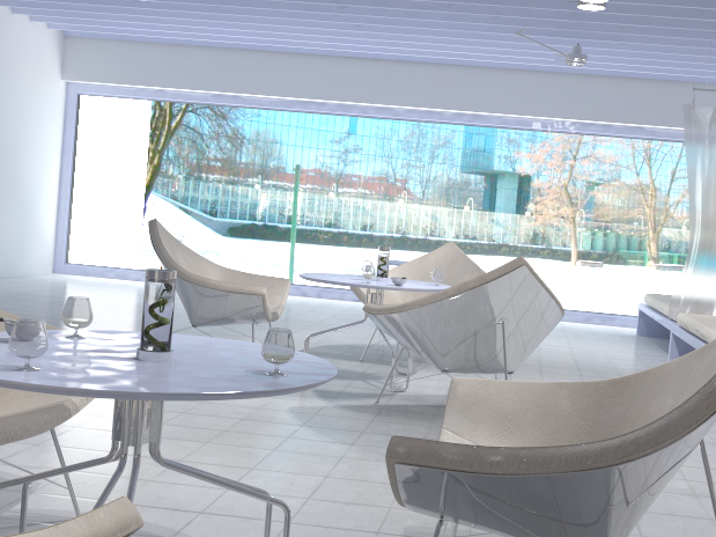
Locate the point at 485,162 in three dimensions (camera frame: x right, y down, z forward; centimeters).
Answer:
(148, -123, 1188)

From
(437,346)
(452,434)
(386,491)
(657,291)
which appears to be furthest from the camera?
(657,291)

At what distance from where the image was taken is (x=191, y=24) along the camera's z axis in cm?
943

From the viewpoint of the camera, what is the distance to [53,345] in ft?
7.35

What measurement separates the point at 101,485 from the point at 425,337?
1749 mm

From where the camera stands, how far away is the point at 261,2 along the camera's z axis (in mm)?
8254

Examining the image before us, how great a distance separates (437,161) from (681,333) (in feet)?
18.7

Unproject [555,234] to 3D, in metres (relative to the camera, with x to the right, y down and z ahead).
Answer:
(2.30, -0.40, 11.77)

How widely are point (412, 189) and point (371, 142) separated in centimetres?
73

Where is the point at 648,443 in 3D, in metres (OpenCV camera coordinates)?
(0.52, 0.31, 1.79)

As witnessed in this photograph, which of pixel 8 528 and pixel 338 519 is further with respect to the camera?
pixel 338 519

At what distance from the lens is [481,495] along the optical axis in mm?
1866

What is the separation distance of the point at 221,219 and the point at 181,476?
927cm

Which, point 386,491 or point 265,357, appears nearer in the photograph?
point 265,357

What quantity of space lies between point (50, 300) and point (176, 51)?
3415mm

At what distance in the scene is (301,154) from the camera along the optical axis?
12.2 meters

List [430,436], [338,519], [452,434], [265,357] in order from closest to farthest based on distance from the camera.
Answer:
1. [265,357]
2. [452,434]
3. [338,519]
4. [430,436]

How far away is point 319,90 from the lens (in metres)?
10.4

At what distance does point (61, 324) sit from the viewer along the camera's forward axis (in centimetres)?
683

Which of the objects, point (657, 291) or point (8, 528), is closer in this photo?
point (8, 528)

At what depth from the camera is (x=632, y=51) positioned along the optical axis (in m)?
8.80

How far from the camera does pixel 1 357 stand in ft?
6.68

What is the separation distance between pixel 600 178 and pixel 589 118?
73.5 inches
